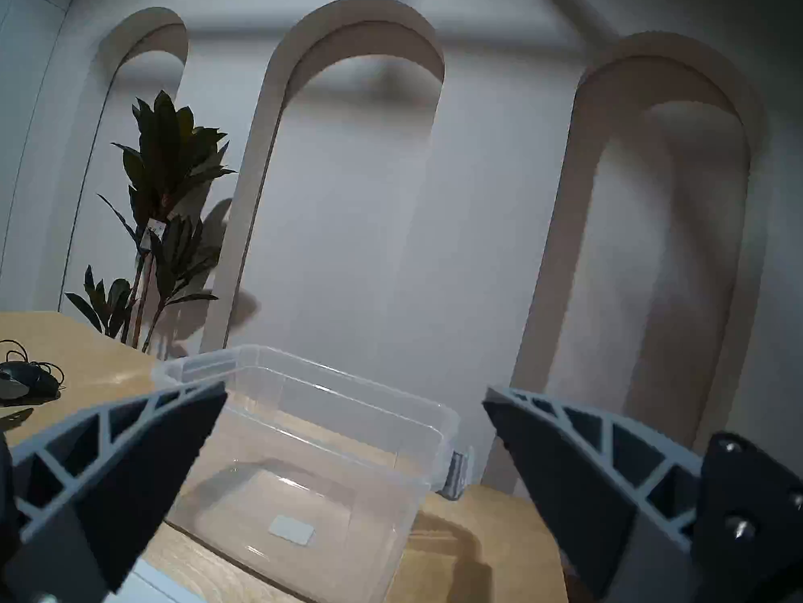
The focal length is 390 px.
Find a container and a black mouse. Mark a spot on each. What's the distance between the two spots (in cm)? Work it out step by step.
Container: pixel (319, 462), depth ~ 29.2 cm
Black mouse: pixel (44, 387), depth ~ 51.6 cm
Gap across the image ~ 43.1 cm
Depth gap = 51.6 - 29.2 = 22.4 cm
Total distance = sqrt(gap across the image**2 + depth gap**2) = sqrt(43.1**2 + 22.4**2) = 48.6 cm
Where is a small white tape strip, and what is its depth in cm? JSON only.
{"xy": [291, 529], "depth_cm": 31.2}
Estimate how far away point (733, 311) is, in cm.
125.6
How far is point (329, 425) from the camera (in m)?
0.484
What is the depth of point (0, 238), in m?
2.196
